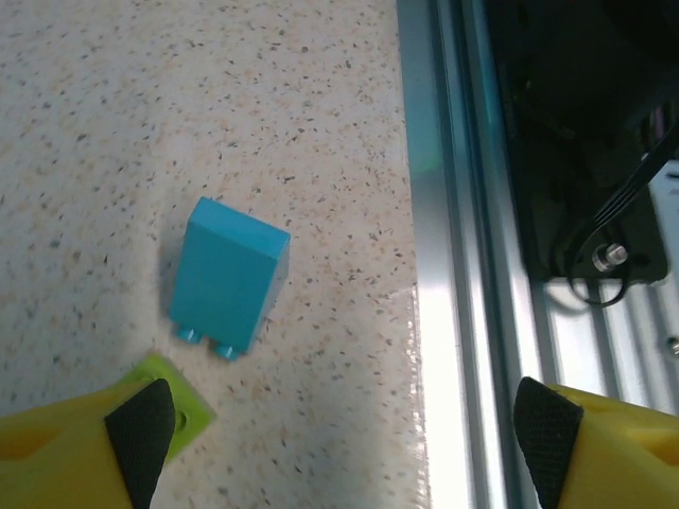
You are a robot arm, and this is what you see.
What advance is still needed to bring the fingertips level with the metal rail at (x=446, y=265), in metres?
0.100
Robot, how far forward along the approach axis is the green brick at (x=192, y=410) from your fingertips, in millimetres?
31
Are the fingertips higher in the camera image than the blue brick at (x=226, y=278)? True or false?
False.
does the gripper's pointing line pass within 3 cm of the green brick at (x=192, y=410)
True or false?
False.
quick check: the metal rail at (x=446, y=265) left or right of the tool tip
right
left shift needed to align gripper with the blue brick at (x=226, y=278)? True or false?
True.
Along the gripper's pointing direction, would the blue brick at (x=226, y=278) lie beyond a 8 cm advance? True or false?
False.
